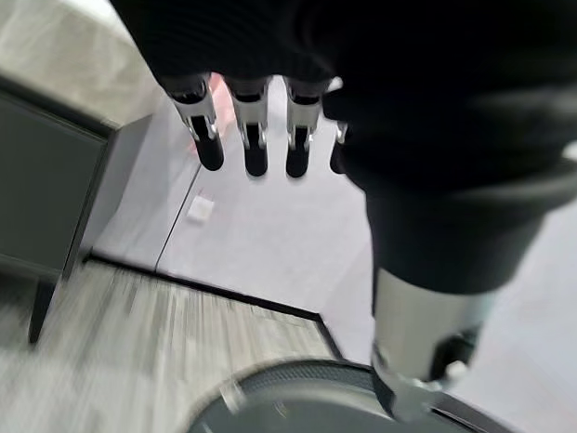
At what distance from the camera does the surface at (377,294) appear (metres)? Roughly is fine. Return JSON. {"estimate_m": 0.08}
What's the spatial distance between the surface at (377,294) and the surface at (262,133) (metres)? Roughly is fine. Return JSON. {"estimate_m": 0.13}
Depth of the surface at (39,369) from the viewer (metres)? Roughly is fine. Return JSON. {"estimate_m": 0.62}
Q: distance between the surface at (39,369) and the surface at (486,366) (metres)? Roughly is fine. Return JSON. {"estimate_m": 1.10}
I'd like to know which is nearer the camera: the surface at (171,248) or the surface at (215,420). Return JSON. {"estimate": "surface at (215,420)"}
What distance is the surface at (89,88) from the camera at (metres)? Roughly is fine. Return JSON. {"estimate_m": 0.54}
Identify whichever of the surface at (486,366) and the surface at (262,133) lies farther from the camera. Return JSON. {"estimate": "surface at (486,366)"}
